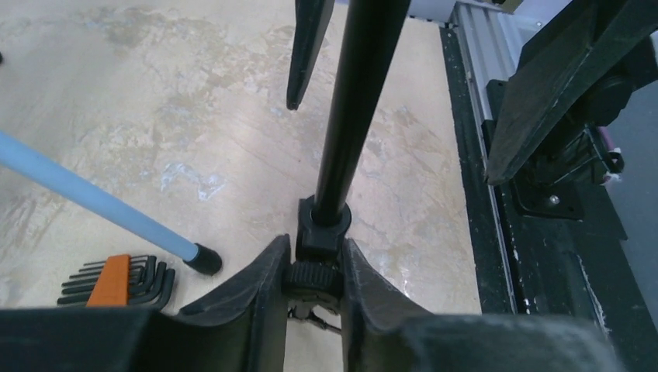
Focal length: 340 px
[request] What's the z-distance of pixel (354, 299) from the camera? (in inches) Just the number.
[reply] 3.2
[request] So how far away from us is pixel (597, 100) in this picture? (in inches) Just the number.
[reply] 10.8
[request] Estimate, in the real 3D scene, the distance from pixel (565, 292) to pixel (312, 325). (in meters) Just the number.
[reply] 0.224
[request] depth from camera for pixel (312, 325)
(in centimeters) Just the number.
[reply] 25.1
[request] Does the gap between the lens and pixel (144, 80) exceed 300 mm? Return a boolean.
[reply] true
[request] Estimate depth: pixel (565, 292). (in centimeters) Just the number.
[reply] 29.2
